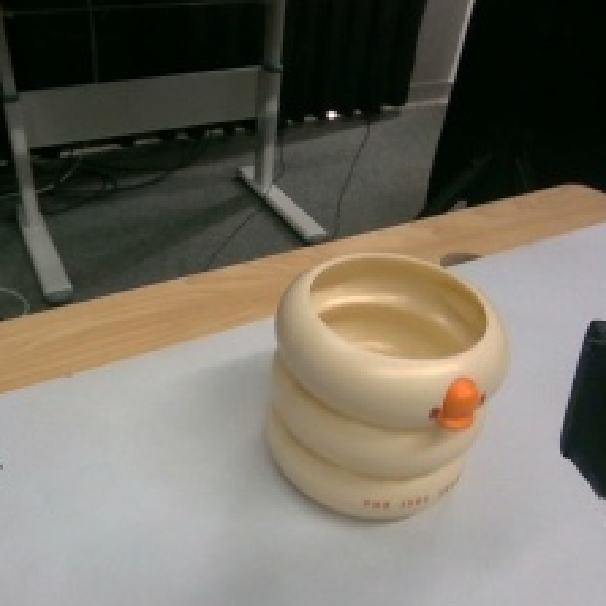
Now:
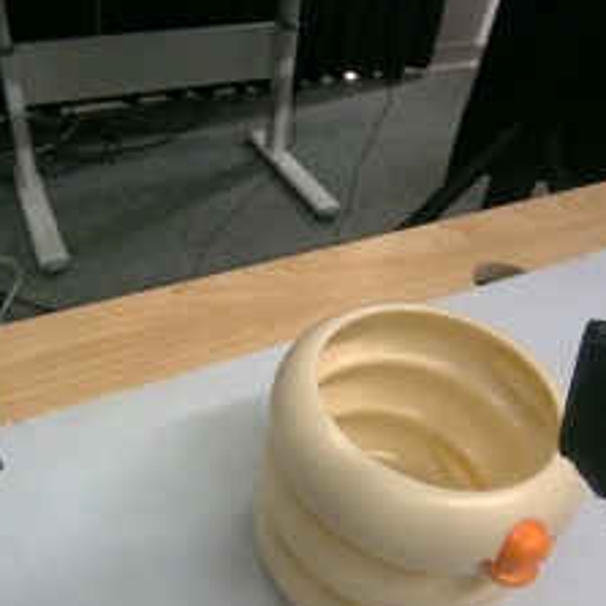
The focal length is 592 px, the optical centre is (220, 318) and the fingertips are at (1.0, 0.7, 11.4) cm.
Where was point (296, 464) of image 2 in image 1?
[298, 359]
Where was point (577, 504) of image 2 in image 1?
[502, 375]
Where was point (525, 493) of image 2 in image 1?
[460, 361]
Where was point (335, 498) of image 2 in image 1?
[328, 376]
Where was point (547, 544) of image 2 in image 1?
[478, 397]
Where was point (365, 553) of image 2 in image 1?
[353, 420]
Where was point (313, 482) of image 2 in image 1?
[312, 369]
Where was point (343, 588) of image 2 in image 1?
[339, 459]
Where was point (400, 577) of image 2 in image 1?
[378, 436]
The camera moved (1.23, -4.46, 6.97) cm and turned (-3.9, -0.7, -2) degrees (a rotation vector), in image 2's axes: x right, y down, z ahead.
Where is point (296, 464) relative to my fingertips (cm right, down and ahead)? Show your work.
In image 1: (298, 359)
Lens distortion: small
With the camera's turn undone = (298, 359) rotated by (3.9, 0.7, 2) degrees = (304, 321)
Disparity in y = 321 − 464 = -143 px
Pixels from centre = 321 − 318 = 3 px
Depth = (focal length × move down − pixels from centre × move ahead) ÷ disparity = (592 × (-4.46) − 3 × 6.97) ÷ (-143) = (-2640.32 − 20.91) ÷ (-143) = -2661.23 ÷ (-143) = 18.6 cm
Right of the camera = (x − centre x) × depth ÷ focal length = (296 − 220) × 18.6 ÷ 592 = 2.4 cm
Down from the camera = (y − centre y) × depth ÷ focal length = (464 − 318) × 18.6 ÷ 592 = 4.6 cm
Offset = (right, down, depth) − fingertips = (2.4, 4.6, 18.6) − (1.0, 0.7, 11.4) = (1.4, 3.9, 7.2) cm
Between the fingers? no
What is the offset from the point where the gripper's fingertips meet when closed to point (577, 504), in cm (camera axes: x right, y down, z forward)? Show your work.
In image 1: (502, 375)
Lens distortion: small
With the camera's turn undone = (502, 375) rotated by (3.9, 0.7, 2) degrees = (508, 345)
Disparity in y = 345 − 504 = -159 px
Pixels from centre = 345 − 318 = 27 px
Depth = (focal length × move down − pixels from centre × move ahead) ÷ disparity = (592 × (-4.46) − 27 × 6.97) ÷ (-159) = (-2640.32 − 188.19) ÷ (-159) = -2828.51 ÷ (-159) = 17.8 cm
Right of the camera = (x − centre x) × depth ÷ focal length = (577 − 220) × 17.8 ÷ 592 = 10.7 cm
Down from the camera = (y − centre y) × depth ÷ focal length = (504 − 318) × 17.8 ÷ 592 = 5.6 cm
Offset = (right, down, depth) − fingertips = (10.7, 5.6, 17.8) − (1.0, 0.7, 11.4) = (9.7, 4.9, 6.4) cm
Between the fingers? no
